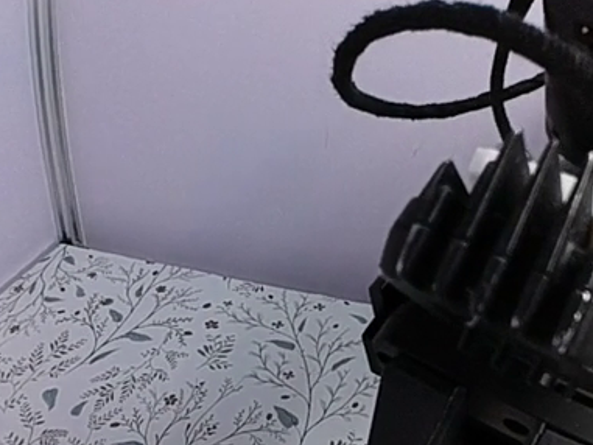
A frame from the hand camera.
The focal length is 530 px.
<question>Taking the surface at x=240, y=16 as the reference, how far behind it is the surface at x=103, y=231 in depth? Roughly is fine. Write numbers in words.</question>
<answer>twenty-one centimetres</answer>
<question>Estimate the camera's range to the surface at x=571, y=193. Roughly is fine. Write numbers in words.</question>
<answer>six centimetres</answer>
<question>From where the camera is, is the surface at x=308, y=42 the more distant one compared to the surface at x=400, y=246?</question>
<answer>yep</answer>
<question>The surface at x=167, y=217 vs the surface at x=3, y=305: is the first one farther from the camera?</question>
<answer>yep</answer>
